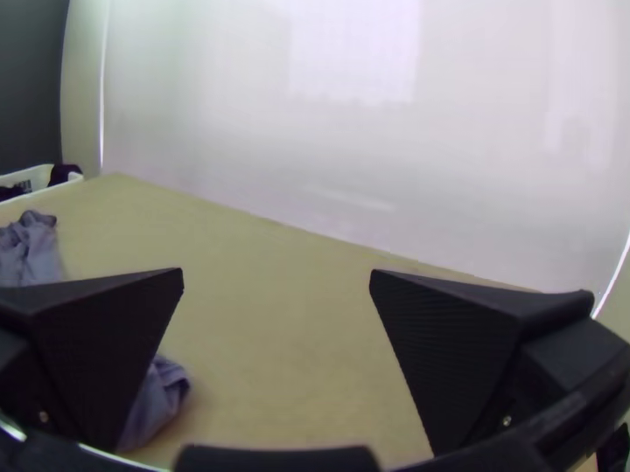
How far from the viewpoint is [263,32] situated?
61.2cm

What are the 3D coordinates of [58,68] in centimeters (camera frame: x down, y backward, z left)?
(-87.4, -97.9, 137.4)

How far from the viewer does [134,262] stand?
1.381 ft

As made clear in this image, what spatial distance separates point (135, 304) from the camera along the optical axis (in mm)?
70

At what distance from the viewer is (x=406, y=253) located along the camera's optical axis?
2.285 ft

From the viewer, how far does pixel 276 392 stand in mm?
274

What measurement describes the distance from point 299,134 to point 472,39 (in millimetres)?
462

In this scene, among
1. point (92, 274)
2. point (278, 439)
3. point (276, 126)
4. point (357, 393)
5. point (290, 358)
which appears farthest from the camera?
point (276, 126)

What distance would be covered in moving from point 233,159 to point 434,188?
523mm

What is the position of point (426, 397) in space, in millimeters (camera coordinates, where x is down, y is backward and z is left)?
(47, -74, -33)

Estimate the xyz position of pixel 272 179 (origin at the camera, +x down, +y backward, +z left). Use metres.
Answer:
(-0.144, -0.756, 0.108)

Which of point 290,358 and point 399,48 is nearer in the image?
point 290,358

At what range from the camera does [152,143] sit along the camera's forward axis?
0.877m

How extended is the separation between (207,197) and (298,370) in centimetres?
68.6

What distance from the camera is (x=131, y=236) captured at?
490 millimetres

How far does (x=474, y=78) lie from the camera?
0.496 meters

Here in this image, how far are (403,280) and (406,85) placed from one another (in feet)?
1.952

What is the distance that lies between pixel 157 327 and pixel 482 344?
8.9cm

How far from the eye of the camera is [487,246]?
0.615 m

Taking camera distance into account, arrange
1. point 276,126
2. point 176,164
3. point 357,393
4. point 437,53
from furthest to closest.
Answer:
point 176,164 > point 276,126 > point 437,53 > point 357,393

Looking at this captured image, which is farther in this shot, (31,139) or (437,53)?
(31,139)

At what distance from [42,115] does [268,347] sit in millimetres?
1738

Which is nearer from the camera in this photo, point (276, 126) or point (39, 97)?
point (276, 126)
